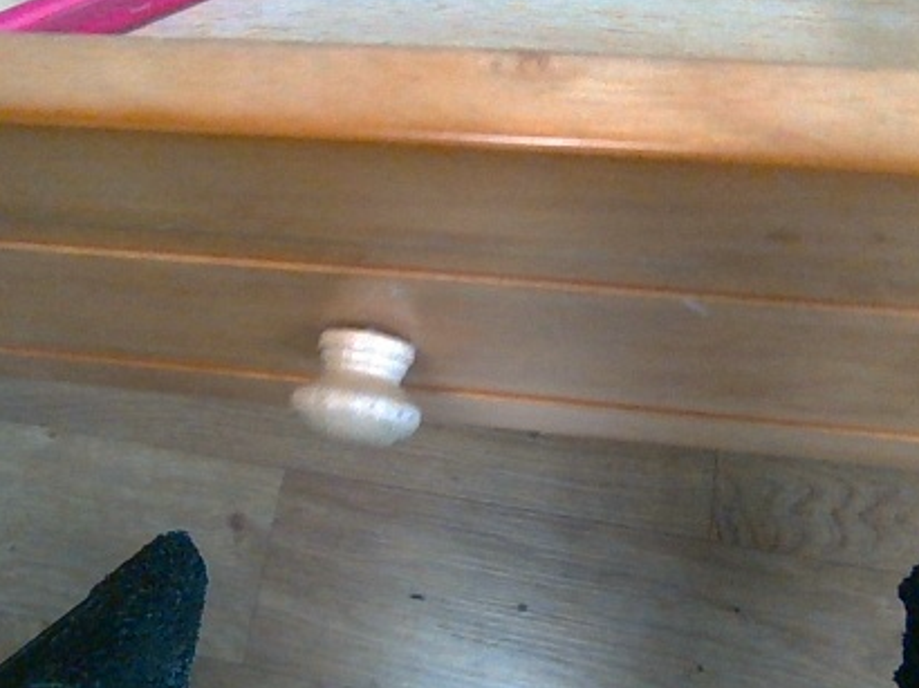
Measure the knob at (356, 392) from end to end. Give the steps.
True span ≈ 2.1 cm
Edge pixels: (356, 328), (356, 442)
Span in pixels = 442 - 328 = 114 px
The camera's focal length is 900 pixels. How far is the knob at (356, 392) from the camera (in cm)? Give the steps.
Depth = focal length · true span / span in pixels = 900 · 2.1 / 114 = 16.6 cm
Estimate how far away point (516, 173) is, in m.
0.108
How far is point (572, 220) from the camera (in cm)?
11.7
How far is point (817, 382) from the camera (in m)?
0.167
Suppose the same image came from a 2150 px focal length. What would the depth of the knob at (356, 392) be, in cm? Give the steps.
Depth = focal length · true span / span in pixels = 2150 · 2.1 / 114 = 39.6 cm
